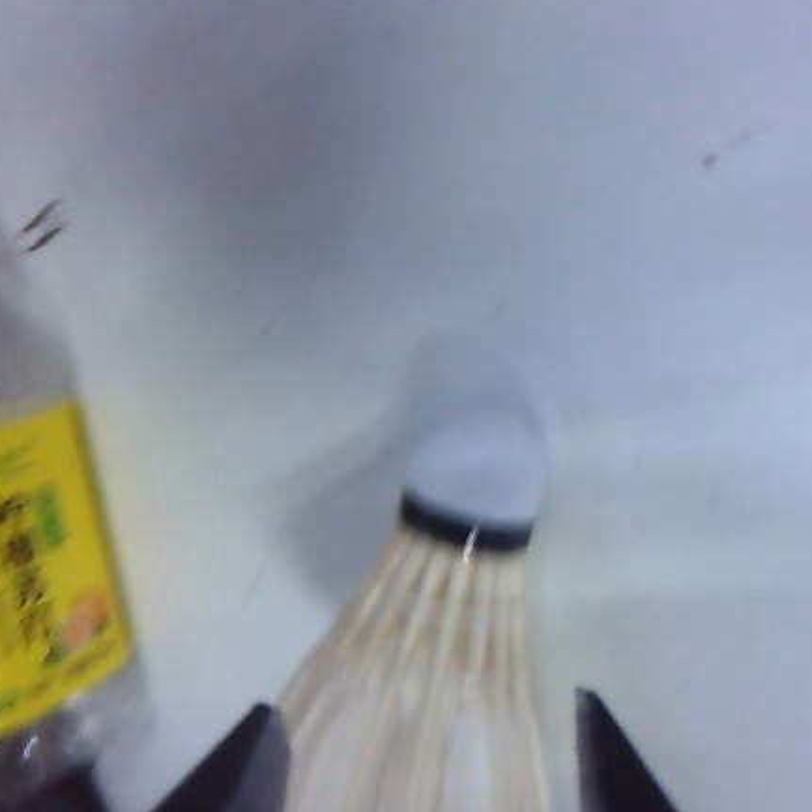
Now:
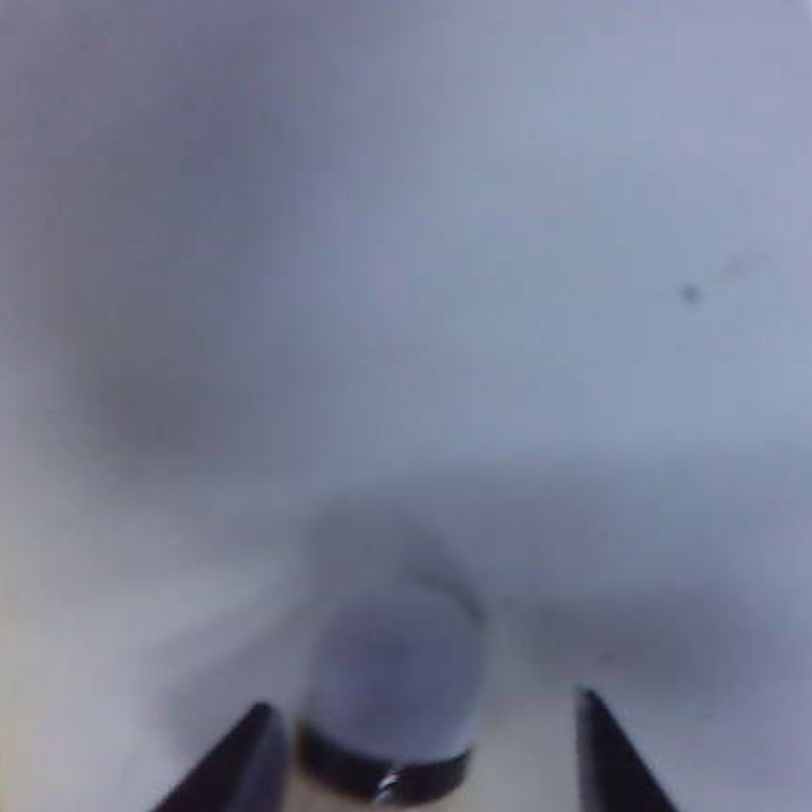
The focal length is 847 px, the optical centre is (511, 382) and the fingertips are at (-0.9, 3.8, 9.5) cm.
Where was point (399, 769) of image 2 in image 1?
[476, 529]
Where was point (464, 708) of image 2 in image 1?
[528, 494]
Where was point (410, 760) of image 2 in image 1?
[490, 521]
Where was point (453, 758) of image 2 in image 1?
[518, 527]
